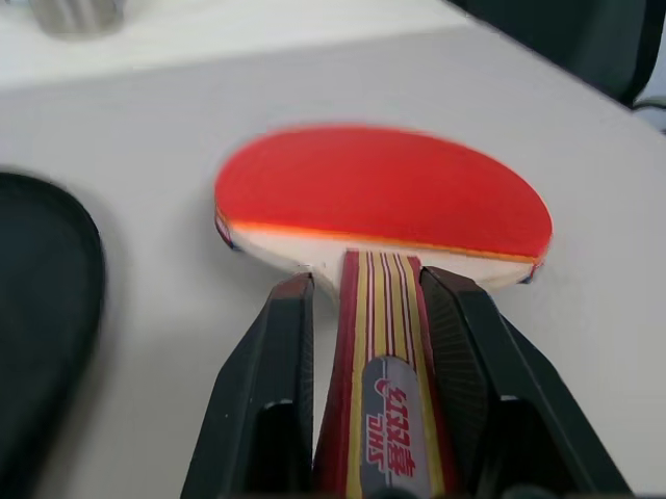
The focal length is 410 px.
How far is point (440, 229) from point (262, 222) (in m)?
0.066

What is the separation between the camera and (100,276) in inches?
7.58

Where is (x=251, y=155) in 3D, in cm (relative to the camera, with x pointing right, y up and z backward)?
(-3.6, 4.4, -18.7)

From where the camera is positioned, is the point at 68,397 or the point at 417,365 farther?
the point at 68,397

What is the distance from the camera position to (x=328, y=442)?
0.225 feet

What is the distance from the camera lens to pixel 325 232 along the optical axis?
0.144 meters

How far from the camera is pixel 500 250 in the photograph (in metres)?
0.148

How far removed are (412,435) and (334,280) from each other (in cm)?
6.6

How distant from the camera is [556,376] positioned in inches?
2.44

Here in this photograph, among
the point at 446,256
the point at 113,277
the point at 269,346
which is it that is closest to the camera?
the point at 269,346

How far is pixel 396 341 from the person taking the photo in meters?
0.086

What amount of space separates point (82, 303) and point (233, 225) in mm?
87

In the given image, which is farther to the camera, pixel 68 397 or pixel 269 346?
pixel 68 397

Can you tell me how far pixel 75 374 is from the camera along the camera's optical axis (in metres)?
0.164

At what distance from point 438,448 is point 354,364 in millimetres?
22

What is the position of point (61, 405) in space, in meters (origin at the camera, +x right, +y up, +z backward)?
(-0.103, -0.059, -0.156)

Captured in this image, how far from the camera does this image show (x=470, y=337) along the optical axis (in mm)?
66
